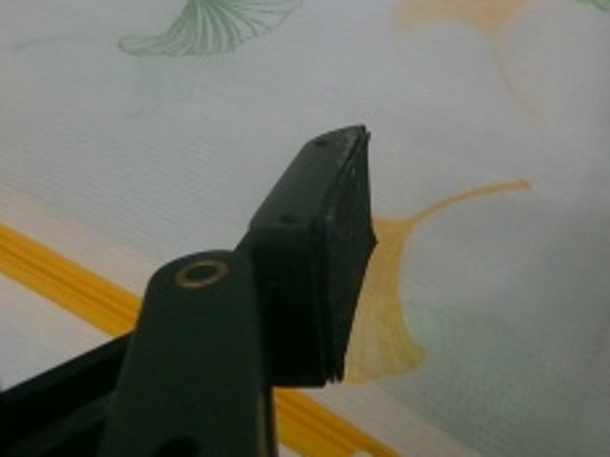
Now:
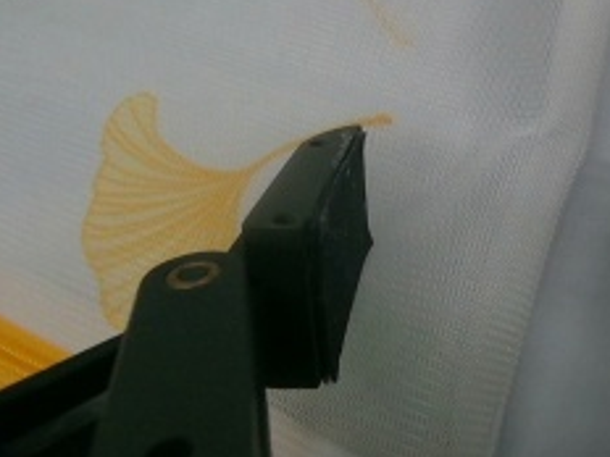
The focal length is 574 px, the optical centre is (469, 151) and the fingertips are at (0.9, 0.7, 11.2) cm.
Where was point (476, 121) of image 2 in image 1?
[602, 189]
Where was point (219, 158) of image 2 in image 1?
[384, 208]
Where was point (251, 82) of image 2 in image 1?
[407, 144]
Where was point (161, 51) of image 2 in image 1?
[331, 113]
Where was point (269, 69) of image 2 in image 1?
[423, 133]
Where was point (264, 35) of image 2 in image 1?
[417, 104]
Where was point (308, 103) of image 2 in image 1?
[458, 165]
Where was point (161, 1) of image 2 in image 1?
[329, 69]
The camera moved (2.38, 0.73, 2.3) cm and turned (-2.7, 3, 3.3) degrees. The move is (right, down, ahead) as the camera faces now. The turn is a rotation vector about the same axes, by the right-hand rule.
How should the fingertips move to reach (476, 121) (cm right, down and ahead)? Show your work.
Match in image 1: (602, 189)
Lens distortion: small
Corrected for the turn = (602, 189) rotated by (2.7, -3, -3.3) degrees = (572, 155)
Disparity in x = 572 - 476 = 96 px
Pixels from centre = 572 - 469 = 103 px
Depth = (focal length * move right - pixels from centre * move ahead) / disparity = (574 * 2.38 - 103 * 2.3) / 96 = (1366.12 - 236.9) / 96 = 1129.22 / 96 = 11.8 cm
Right of the camera = (x - centre x) * depth / focal length = (476 - 469) * 11.8 / 574 = 0.1 cm
Down from the camera = (y - centre y) * depth / focal length = (121 - 151) * 11.8 / 574 = -0.6 cm
Offset = (right, down, depth) - fingertips = (0.1, -0.6, 11.8) - (0.9, 0.7, 11.2) = (-0.8, -1.3, 0.6) cm
Between the fingers? maybe
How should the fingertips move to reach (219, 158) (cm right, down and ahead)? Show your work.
Match in image 1: (384, 208)
Lens distortion: small
Corrected for the turn = (384, 208) rotated by (2.7, -3, -3.3) degrees = (356, 187)
Disparity in x = 356 - 219 = 137 px
Pixels from centre = 356 - 469 = -113 px
Depth = (focal length * move right - pixels from centre * move ahead) / disparity = (574 * 2.38 - (-113) * 2.3) / 137 = (1366.12 - (-259.9)) / 137 = 1626.02 / 137 = 11.9 cm
Right of the camera = (x - centre x) * depth / focal length = (219 - 469) * 11.9 / 574 = -5.2 cm
Down from the camera = (y - centre y) * depth / focal length = (158 - 151) * 11.9 / 574 = 0.1 cm
Offset = (right, down, depth) - fingertips = (-5.2, 0.1, 11.9) - (0.9, 0.7, 11.2) = (-6.1, -0.6, 0.7) cm
Between the fingers? no
